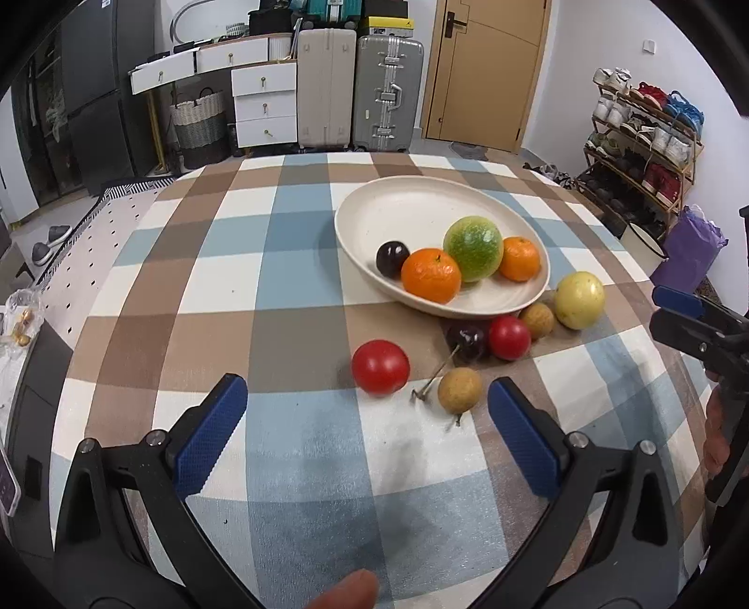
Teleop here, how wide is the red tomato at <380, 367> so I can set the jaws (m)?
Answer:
~0.031m
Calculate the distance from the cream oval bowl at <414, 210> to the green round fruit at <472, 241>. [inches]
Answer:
~4.5in
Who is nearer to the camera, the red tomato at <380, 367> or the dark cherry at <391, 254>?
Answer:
The red tomato
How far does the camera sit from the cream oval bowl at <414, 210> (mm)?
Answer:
~302mm
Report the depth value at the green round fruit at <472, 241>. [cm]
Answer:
~20.4cm
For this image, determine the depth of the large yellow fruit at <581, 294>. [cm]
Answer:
~18.2cm
